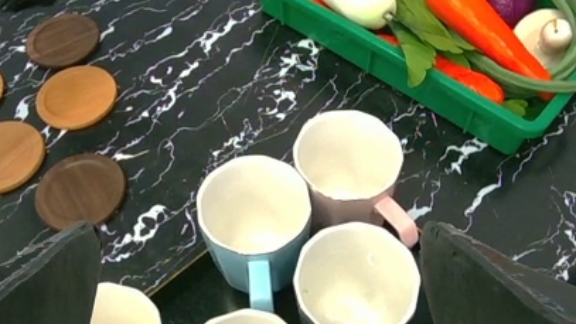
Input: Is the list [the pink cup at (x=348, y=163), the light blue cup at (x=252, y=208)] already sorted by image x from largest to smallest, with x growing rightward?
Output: yes
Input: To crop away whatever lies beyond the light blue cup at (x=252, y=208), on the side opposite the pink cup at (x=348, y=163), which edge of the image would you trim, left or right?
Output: left
